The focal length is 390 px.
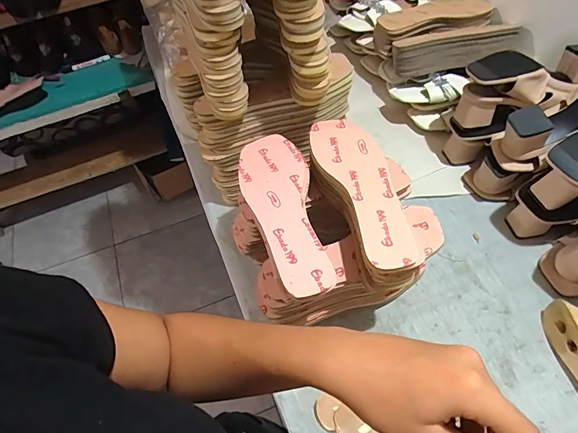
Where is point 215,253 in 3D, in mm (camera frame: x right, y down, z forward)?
(-293, 147, 1553)

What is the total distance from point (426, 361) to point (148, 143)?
5.049ft

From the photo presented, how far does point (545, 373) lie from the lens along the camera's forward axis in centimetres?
52.1

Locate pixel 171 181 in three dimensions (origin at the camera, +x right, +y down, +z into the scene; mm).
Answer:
(-493, -147, 1632)

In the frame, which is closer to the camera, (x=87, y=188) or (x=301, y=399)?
(x=301, y=399)

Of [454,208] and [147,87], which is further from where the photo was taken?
[147,87]

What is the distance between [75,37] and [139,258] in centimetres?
83.7

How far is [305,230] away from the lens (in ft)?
1.469

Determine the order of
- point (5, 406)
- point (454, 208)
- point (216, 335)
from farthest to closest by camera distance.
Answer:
1. point (454, 208)
2. point (216, 335)
3. point (5, 406)

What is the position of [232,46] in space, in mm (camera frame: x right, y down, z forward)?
(-70, -210, 484)

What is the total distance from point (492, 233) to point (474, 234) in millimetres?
30

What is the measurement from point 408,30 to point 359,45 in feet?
0.506

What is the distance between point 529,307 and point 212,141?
1.746ft

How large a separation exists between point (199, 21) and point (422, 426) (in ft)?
1.498

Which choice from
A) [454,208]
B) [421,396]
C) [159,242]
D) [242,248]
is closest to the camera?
[421,396]

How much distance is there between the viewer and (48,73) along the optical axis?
4.210 feet

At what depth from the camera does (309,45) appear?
475 millimetres

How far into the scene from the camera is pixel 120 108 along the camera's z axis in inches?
70.49

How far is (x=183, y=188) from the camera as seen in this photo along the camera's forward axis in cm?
163.9

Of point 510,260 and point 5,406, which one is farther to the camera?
point 510,260

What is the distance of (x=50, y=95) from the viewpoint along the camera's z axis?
4.048ft

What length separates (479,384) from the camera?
20.9 centimetres

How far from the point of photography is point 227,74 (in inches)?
19.50
